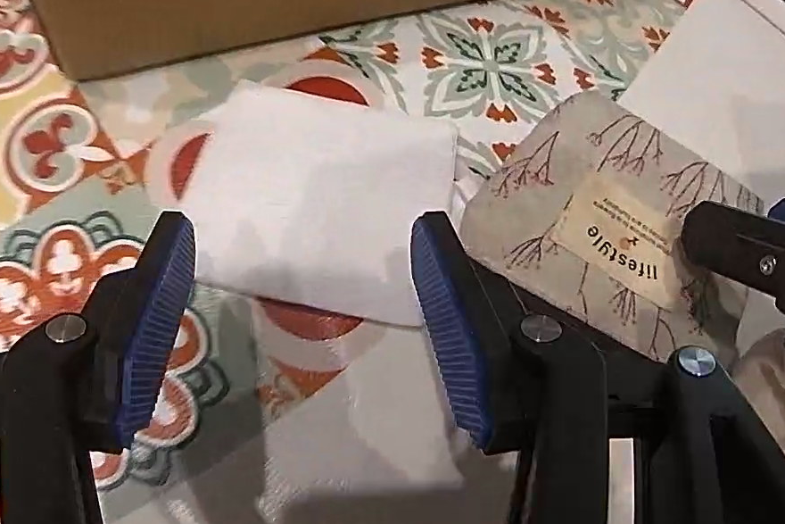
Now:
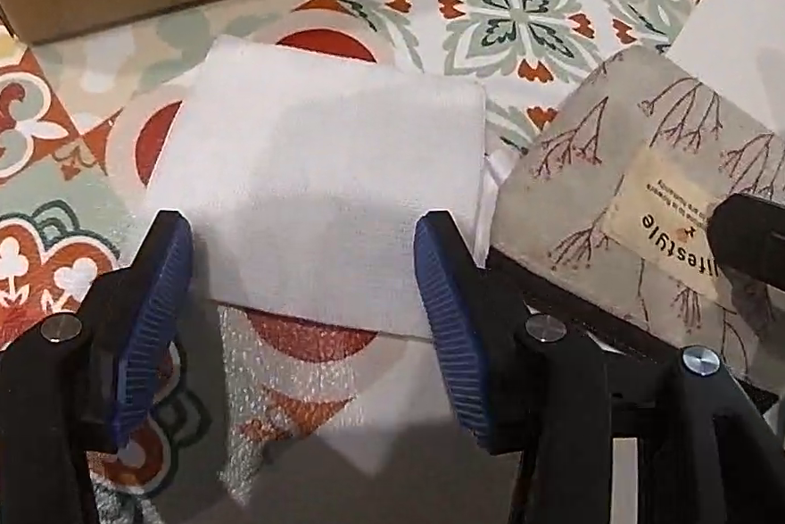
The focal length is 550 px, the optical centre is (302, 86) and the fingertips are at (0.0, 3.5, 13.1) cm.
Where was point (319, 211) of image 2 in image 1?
[319, 223]
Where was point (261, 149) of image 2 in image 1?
[274, 173]
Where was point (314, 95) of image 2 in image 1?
[316, 130]
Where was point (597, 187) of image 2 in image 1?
[549, 203]
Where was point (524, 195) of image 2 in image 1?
[487, 209]
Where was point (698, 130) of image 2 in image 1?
[641, 157]
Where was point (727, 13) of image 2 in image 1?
[686, 60]
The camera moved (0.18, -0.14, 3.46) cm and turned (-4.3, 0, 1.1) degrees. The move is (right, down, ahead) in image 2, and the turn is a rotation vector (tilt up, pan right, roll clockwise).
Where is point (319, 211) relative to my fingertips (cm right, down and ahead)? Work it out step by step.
In image 1: (319, 223)
Lens distortion: small
Without the rotation = (319, 223) rotated by (4.3, 0, -1.1) degrees = (321, 180)
Shift in y = 180 - 211 = -31 px
Pixels from centre = 180 - 86 = 94 px
Depth = (focal length * move down - pixels from centre * move ahead) / shift = (550 * (-0.14) - 94 * 3.46) / (-31) = (-77 - 325.24) / (-31) = -402.24 / (-31) = 13.0 cm
Right of the camera = (x - centre x) * depth / focal length = (319 - 302) * 13.0 / 550 = 0.4 cm
Down from the camera = (y - centre y) * depth / focal length = (211 - 86) * 13.0 / 550 = 3.0 cm
From the fingertips = (right, down, depth) - fingertips = (0.4, 3.0, 13.0) - (0.0, 3.5, 13.1) = (0.4, -0.5, -0.1) cm
Would closing now pinch that exact spot? yes
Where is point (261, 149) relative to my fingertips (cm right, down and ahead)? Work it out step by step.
In image 1: (274, 173)
Lens distortion: small
Without the rotation = (274, 173) rotated by (4.3, 0, -1.1) degrees = (276, 132)
Shift in y = 132 - 149 = -17 px
Pixels from centre = 132 - 86 = 46 px
Depth = (focal length * move down - pixels from centre * move ahead) / shift = (550 * (-0.14) - 46 * 3.46) / (-17) = (-77 - 159.16) / (-17) = -236.16 / (-17) = 13.9 cm
Right of the camera = (x - centre x) * depth / focal length = (261 - 302) * 13.9 / 550 = -1.0 cm
Down from the camera = (y - centre y) * depth / focal length = (149 - 86) * 13.9 / 550 = 1.6 cm
From the fingertips = (right, down, depth) - fingertips = (-1.0, 1.6, 13.9) - (0.0, 3.5, 13.1) = (-1.0, -1.9, 0.8) cm
Would closing now pinch that exact spot? maybe
